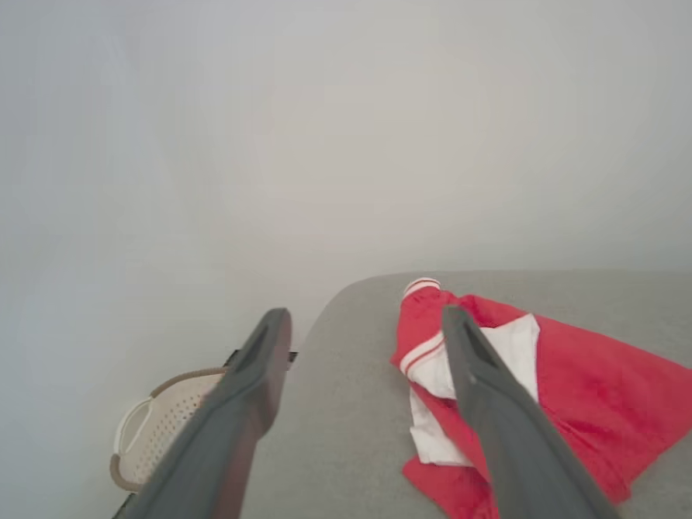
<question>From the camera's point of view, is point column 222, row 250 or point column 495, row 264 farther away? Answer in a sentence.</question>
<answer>Of point column 495, row 264 and point column 222, row 250, the one farther from the camera is point column 222, row 250.</answer>
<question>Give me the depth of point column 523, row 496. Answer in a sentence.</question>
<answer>The z-distance from the camera to point column 523, row 496 is 2.4 inches.</answer>
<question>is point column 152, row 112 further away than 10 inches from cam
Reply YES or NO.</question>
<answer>YES</answer>
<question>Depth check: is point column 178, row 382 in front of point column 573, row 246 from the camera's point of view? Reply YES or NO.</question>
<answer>NO</answer>
